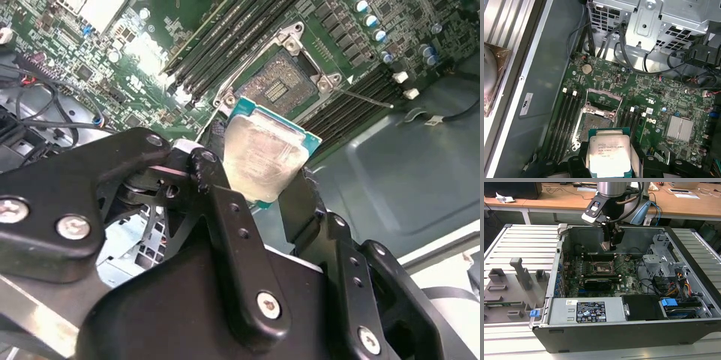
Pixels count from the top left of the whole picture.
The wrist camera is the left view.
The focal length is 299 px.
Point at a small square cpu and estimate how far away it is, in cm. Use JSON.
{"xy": [263, 153], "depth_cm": 14.3}
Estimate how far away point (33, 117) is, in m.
0.276
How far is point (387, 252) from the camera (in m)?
0.113
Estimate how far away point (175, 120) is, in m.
0.291
